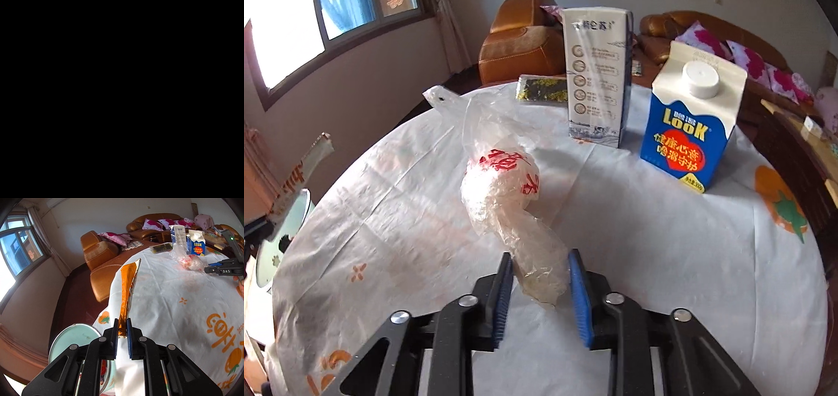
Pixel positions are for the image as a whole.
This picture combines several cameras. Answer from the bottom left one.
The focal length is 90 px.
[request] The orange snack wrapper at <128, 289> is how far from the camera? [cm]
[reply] Depth: 12.1 centimeters.
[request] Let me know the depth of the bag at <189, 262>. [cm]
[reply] It's 21.3 centimeters away.
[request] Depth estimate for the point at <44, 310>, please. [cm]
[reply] Depth: 106.5 centimeters.
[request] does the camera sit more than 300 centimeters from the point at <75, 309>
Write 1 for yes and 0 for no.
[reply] 0
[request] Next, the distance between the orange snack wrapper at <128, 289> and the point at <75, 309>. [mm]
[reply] Close to 1458 millimeters.
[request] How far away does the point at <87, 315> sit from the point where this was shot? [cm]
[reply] 119.2 centimeters.
